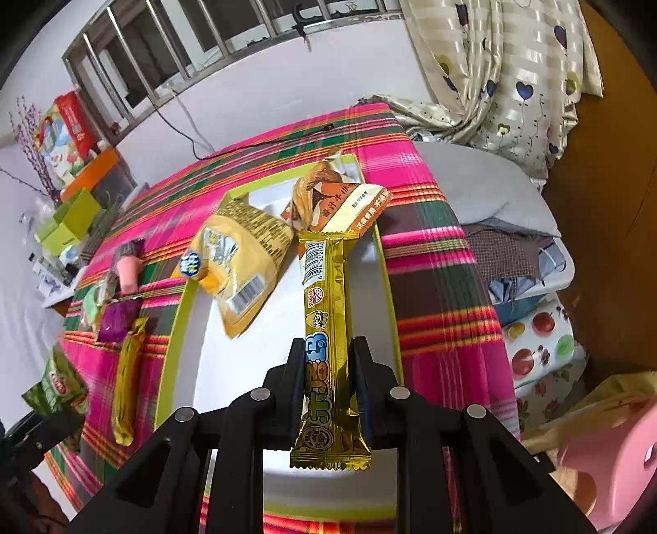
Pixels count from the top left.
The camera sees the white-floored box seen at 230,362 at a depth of 169 millimetres.
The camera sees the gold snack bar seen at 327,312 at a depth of 115 millimetres.
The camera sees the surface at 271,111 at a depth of 580 millimetres.
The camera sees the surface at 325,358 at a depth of 105 millimetres.
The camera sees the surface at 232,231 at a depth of 168 millimetres.
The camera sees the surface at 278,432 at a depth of 65 millimetres.
